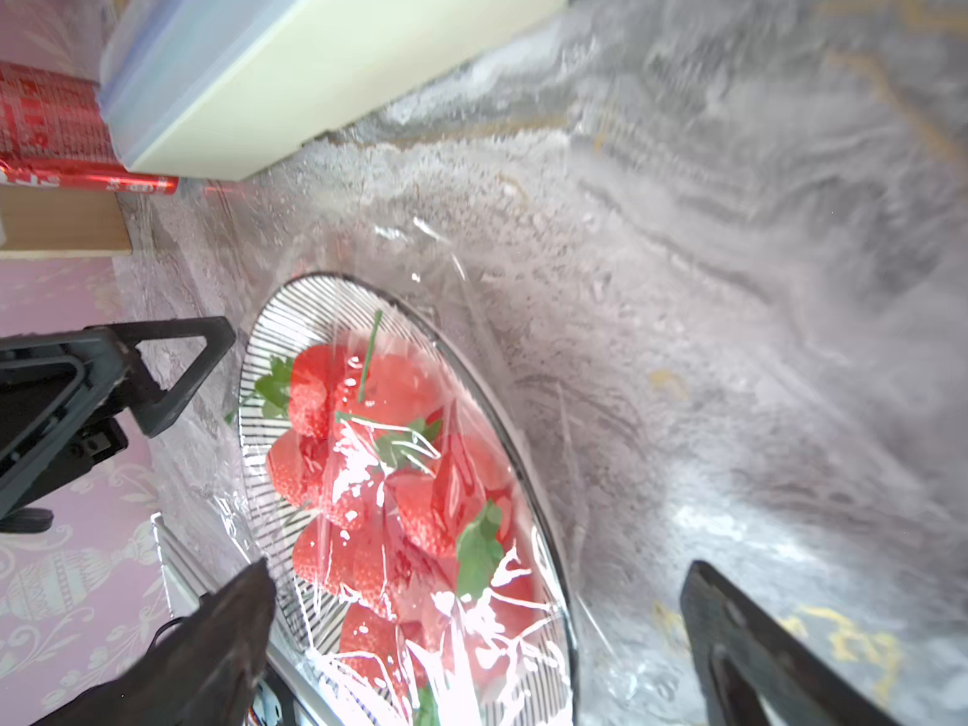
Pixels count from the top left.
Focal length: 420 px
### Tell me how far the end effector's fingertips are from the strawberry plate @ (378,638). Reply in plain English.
Around 0.080 m, I'd say.

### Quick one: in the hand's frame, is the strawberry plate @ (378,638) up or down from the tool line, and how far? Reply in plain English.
Move the gripper 0.066 m down.

